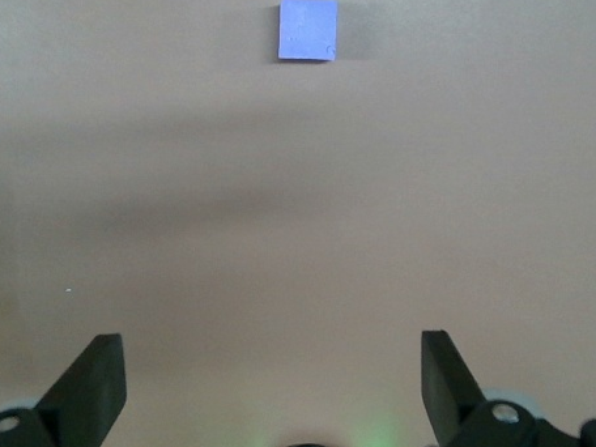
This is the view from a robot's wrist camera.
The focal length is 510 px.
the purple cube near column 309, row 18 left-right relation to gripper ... right
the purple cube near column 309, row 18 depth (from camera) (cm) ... 52.9
